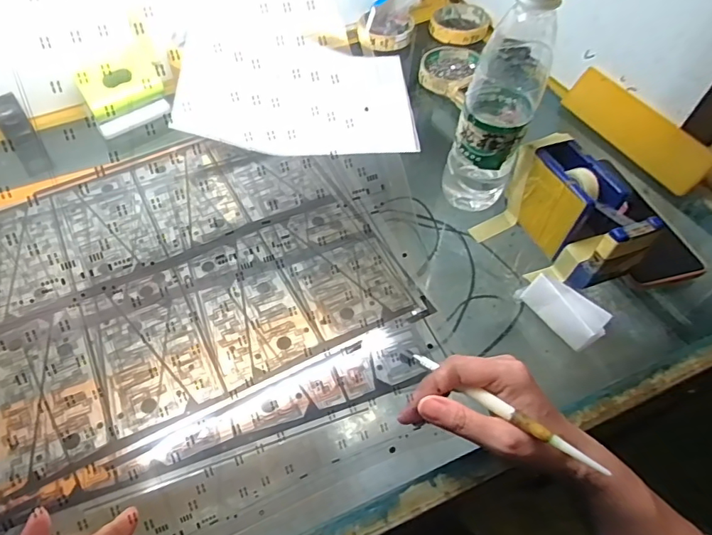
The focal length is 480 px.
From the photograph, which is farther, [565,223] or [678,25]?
[678,25]

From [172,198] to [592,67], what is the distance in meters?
0.55

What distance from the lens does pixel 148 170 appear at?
1.862 feet

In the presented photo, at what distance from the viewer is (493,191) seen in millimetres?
573

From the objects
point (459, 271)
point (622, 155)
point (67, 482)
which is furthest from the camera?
point (459, 271)

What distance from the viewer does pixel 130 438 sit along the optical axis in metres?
0.37

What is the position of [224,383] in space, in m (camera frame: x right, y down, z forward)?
(-0.117, 0.102, 0.405)

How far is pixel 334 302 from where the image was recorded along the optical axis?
0.47 m

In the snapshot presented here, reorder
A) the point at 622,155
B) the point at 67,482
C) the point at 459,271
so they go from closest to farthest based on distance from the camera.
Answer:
1. the point at 67,482
2. the point at 622,155
3. the point at 459,271

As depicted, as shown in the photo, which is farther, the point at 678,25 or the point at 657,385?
the point at 678,25

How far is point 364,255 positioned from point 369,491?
0.26 m

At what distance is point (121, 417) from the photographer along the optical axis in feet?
1.25

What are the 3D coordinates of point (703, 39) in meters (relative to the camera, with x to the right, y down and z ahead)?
(0.340, -0.226, 0.538)

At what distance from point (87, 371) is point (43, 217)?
0.725ft

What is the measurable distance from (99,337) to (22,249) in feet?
0.53

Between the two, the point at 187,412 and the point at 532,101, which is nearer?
the point at 187,412

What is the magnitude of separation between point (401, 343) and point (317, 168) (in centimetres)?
25.2

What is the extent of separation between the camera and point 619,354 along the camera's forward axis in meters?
0.62

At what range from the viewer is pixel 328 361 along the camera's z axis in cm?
42.5

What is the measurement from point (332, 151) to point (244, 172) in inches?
4.49

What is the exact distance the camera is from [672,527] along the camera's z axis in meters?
0.35

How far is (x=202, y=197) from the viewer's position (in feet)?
1.78

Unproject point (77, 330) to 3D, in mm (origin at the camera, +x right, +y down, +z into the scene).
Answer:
(-269, 61, 428)
